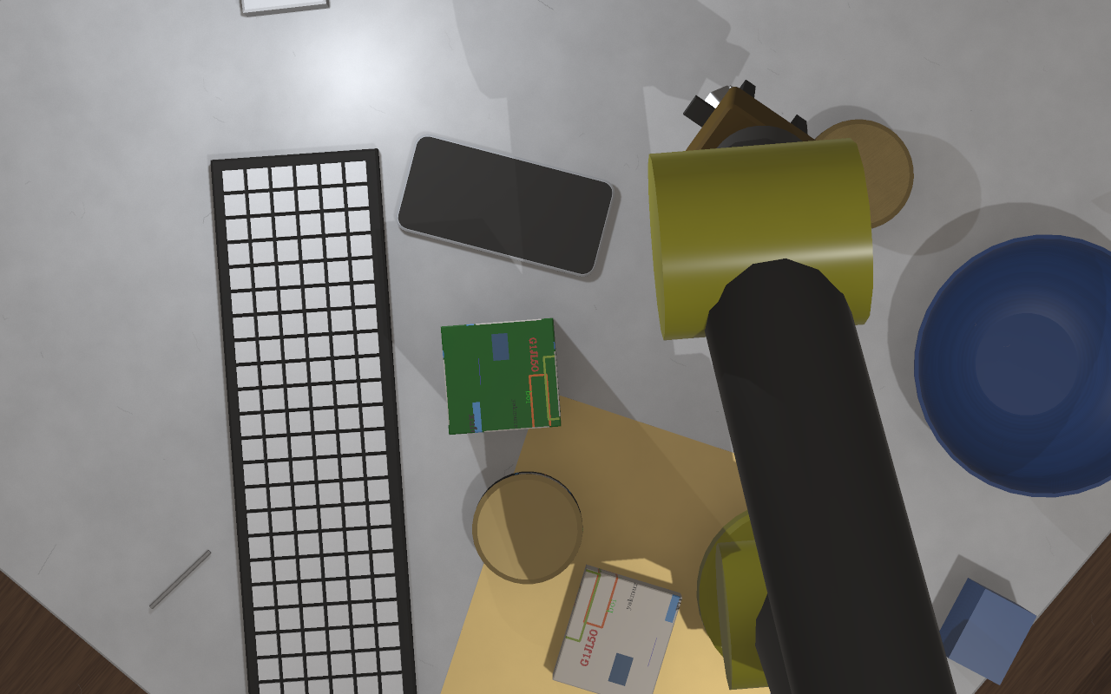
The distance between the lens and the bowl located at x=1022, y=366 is 5 feet.
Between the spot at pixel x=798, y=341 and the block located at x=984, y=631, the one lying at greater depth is the block located at x=984, y=631.
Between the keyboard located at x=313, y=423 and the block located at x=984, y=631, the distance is 2 feet.
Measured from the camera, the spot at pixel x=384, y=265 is 5 feet away.
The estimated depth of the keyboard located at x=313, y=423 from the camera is 5 feet.
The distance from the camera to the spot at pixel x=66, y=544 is 5 feet.
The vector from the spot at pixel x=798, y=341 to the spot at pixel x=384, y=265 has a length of 2 feet.
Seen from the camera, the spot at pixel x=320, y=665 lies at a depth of 5 feet.
